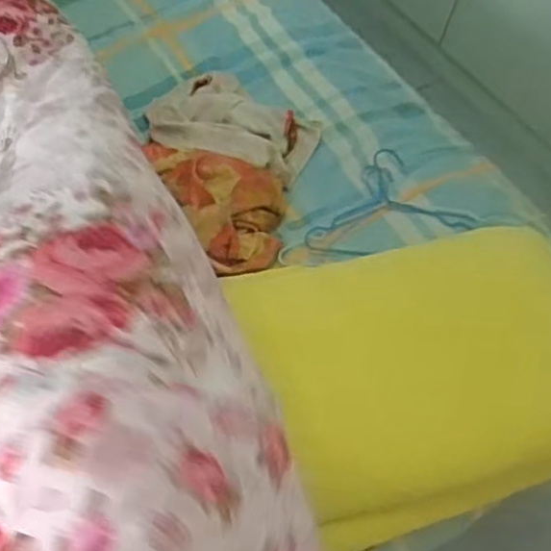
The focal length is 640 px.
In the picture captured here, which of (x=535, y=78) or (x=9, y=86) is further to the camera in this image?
(x=535, y=78)

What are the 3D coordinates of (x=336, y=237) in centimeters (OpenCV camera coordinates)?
(8.8, -5.3, 106.8)

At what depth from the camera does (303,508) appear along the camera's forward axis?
528 mm

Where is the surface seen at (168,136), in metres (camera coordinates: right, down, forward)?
(-0.187, -0.232, 1.127)

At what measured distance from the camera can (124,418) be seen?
0.445m

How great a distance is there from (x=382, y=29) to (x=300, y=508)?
6.074 feet

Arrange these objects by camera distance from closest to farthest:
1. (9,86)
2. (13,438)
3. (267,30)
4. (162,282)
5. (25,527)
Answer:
(25,527) → (13,438) → (162,282) → (9,86) → (267,30)

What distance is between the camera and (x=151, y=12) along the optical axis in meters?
1.359

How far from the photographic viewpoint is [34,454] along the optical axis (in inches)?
16.99

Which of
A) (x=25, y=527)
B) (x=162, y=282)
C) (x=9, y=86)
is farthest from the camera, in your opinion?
(x=9, y=86)

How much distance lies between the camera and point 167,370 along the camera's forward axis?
53.1 cm

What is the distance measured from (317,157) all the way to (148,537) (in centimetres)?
89.4

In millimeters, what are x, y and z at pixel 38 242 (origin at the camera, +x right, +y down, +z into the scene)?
(-259, -36, 686)

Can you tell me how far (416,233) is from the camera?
1084mm

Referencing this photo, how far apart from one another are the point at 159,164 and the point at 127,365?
1.928ft

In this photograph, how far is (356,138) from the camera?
1195 mm

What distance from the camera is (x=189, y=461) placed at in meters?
0.442

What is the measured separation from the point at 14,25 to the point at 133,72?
0.222 metres

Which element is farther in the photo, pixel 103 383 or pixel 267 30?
pixel 267 30

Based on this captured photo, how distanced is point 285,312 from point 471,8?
1267 mm

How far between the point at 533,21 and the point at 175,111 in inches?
38.63

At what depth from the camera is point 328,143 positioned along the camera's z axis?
1.190 metres
